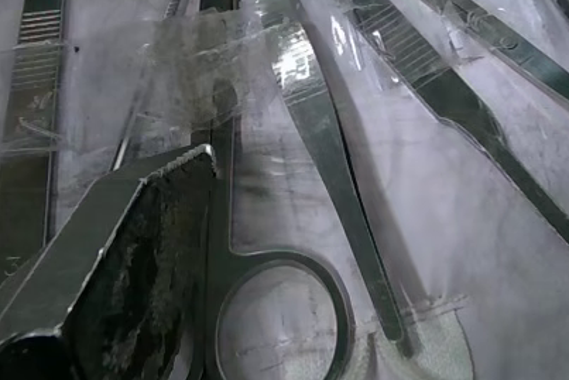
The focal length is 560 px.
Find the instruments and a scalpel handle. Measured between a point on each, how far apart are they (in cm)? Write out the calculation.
Instruments: pixel (322, 120), depth ≈ 11.7 cm
Scalpel handle: pixel (33, 78), depth ≈ 12.3 cm
Offset across the image ≈ 6.5 cm
Depth offset = 12.3 − 11.7 = 0.6 cm
Total distance = √(offset across the image² + depth offset²) = √(6.5² + 0.6²) = 6.5 cm
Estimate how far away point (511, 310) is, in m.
0.09
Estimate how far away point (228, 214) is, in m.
0.11
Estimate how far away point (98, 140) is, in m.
0.11
